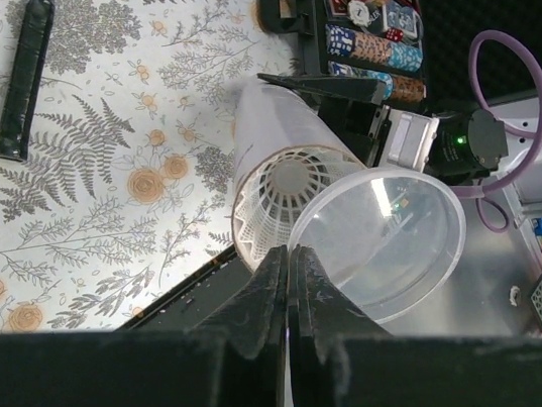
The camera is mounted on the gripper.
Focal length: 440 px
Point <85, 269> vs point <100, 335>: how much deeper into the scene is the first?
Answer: 42.4 cm
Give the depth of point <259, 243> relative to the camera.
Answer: 18.9 cm
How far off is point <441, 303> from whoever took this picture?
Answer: 71.4 cm
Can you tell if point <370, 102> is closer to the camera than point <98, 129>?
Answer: yes
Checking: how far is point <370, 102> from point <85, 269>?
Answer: 32.9 cm
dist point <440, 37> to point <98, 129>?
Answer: 51.9 cm
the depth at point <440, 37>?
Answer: 66.0 cm
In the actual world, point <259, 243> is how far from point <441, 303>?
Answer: 62.0 cm
